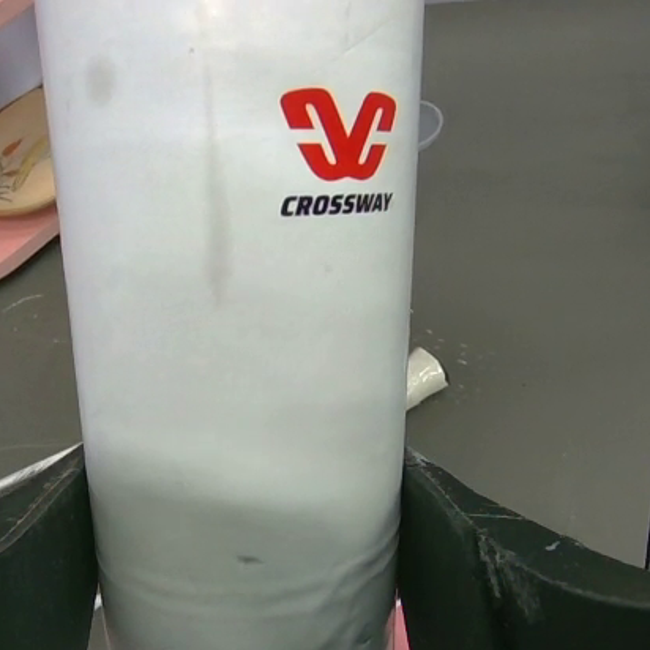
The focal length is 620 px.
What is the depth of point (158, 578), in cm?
10.6
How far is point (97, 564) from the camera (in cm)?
13.2
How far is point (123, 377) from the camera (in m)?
0.098
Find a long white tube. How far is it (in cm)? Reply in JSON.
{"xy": [234, 134], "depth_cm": 8.3}
